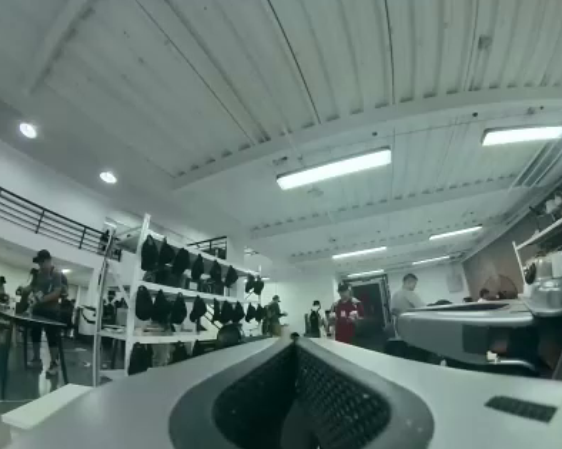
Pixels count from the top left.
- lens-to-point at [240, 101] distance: 5.8 feet
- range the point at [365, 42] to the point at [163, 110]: 5.9 feet
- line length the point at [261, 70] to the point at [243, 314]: 8.5 feet
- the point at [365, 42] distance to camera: 4.1 feet
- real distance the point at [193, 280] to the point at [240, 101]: 6.0 feet
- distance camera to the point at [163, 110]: 5.8 feet
